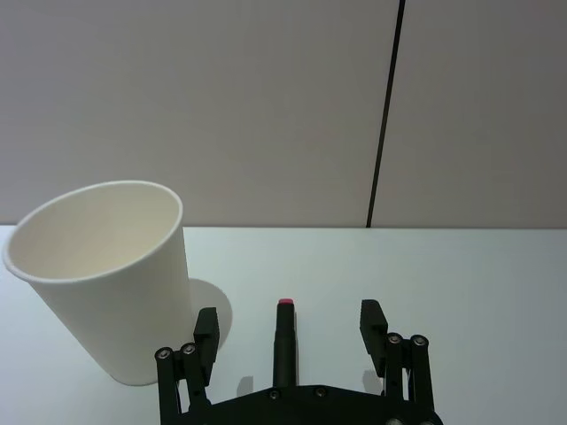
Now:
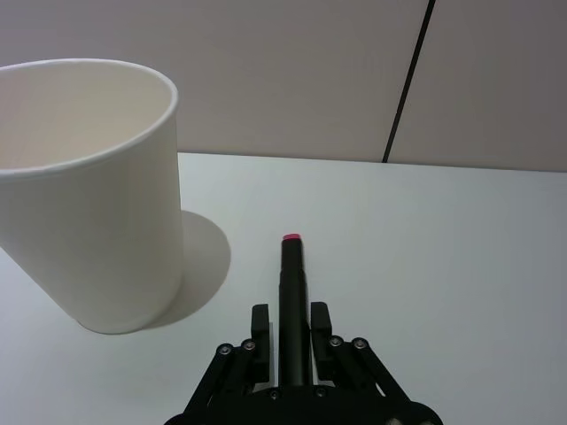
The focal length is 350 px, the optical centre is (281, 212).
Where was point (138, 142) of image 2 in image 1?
[154, 252]
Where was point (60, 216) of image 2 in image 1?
[102, 303]
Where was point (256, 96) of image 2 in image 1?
[253, 178]
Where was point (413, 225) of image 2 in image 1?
[388, 284]
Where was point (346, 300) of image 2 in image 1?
[327, 353]
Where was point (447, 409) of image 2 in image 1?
out of view
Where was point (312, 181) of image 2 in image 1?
[303, 247]
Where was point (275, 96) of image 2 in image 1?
[269, 178]
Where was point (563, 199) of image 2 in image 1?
[527, 255]
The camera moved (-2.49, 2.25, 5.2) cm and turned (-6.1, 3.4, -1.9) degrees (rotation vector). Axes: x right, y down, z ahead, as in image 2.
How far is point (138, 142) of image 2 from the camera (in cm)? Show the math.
Same point in image 1: (154, 252)
Lens distortion: small
Corrected for the turn = (154, 252) rotated by (6.1, -3.4, 1.9) degrees = (130, 210)
Disparity in y = 210 - 142 = 68 px
Pixels from centre = 210 - 212 = -2 px
Depth = (focal length * move down - pixels from centre * move ahead) / disparity = (350 * 2.25 - (-2) * 5.2) / 68 = (787.5 - (-10.4)) / 68 = 797.9 / 68 = 11.7 cm
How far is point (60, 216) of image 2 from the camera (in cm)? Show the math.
Same point in image 1: (102, 303)
Lens distortion: small
Corrected for the turn = (102, 303) rotated by (6.1, -3.4, 1.9) degrees = (77, 260)
Disparity in y = 260 - 216 = 44 px
Pixels from centre = 260 - 212 = 48 px
Depth = (focal length * move down - pixels from centre * move ahead) / disparity = (350 * 2.25 - 48 * 5.2) / 44 = (787.5 - 249.6) / 44 = 537.9 / 44 = 12.2 cm
